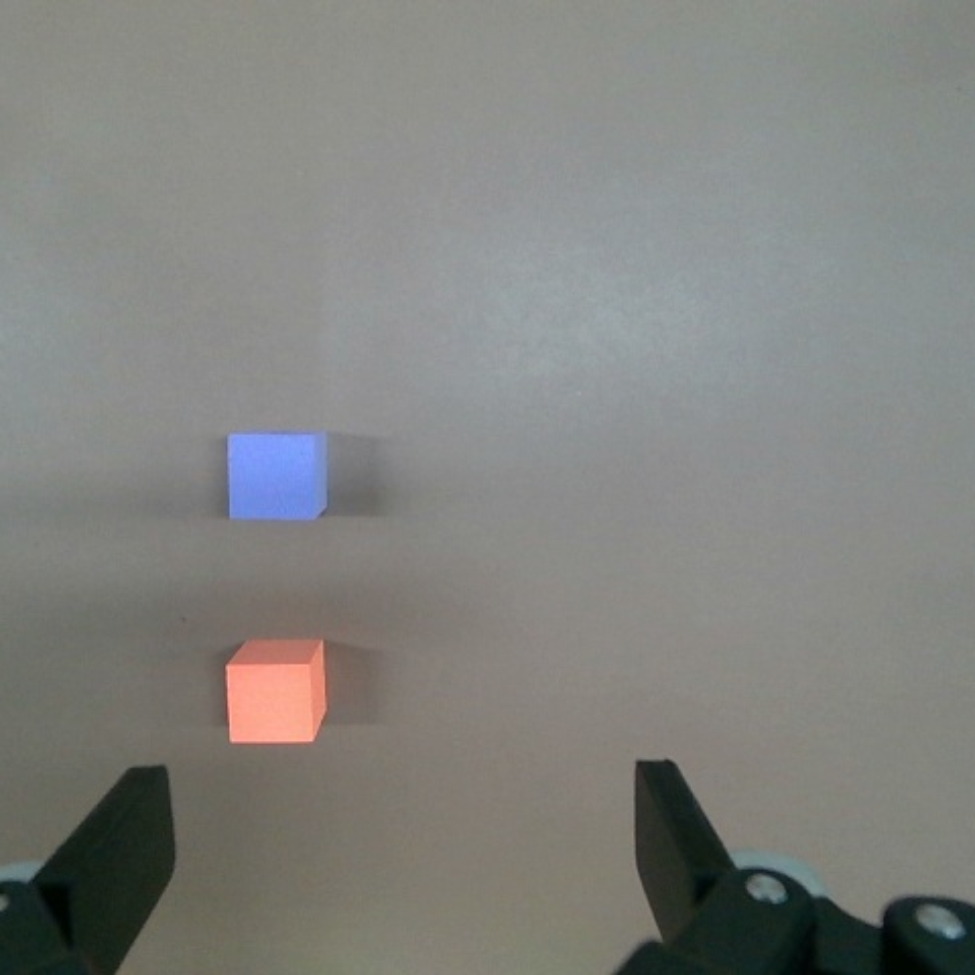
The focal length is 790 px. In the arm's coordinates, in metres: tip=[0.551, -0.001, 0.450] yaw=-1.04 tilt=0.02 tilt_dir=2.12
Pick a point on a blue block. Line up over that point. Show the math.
Blue block: pixel (277, 468)
Spot straight below the gripper: (448, 499)
Offset right in the picture ≈ -0.118 m
Offset up in the picture ≈ 0.031 m
Picture right, in the arm's axes = (cos(yaw), sin(yaw)) = (cos(-1.04), sin(-1.04)) = (0.506, -0.862)
Picture up, in the arm's axes = (-sin(yaw), cos(yaw)) = (0.862, 0.506)
Move = offset right · picture right + offset up · picture up = -0.118 · (0.506, -0.862) + 0.031 · (0.862, 0.506) = (-0.033, 0.117) m
New position = tip + move = (0.551, -0.001) + (-0.033, 0.117) = (0.518, 0.116) m
Distance to move = √((-0.033)² + 0.117²) = 0.122 m
Lined up already (within 0.02 m)? 0.122 ≥ 0.02, so no
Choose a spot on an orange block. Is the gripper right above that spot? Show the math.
Orange block: pixel (277, 701)
Spot straight below the gripper: (448, 499)
Offset right in the picture ≈ -0.127 m
Offset up in the picture ≈ -0.141 m
Picture right, in the arm's axes = (cos(yaw), sin(yaw)) = (cos(-1.04), sin(-1.04)) = (0.506, -0.862)
Picture up, in the arm's axes = (-sin(yaw), cos(yaw)) = (0.862, 0.506)
Move = offset right · picture right + offset up · picture up = -0.127 · (0.506, -0.862) + (-0.141) · (0.862, 0.506) = (-0.186, 0.038) m
New position = tip + move = (0.551, -0.001) + (-0.186, 0.038) = (0.365, 0.037) m
Distance to move = √((-0.186)² + 0.038²) = 0.190 m
Lined up (within 0.02 m)? 0.190 ≥ 0.02, so no
